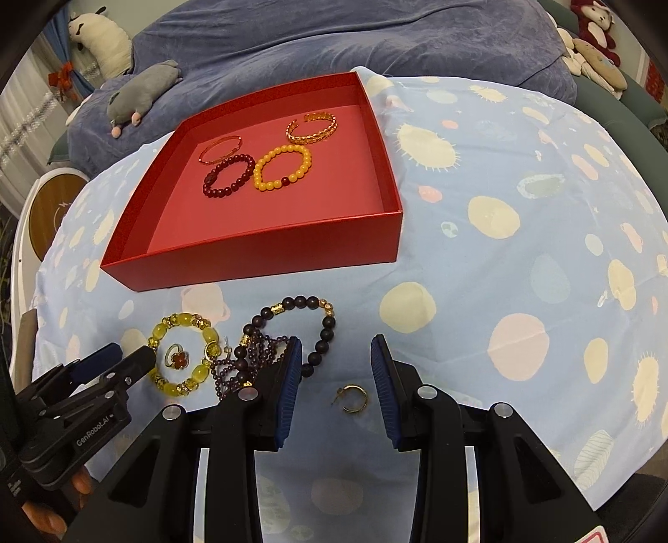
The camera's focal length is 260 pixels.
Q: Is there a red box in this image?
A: Yep.
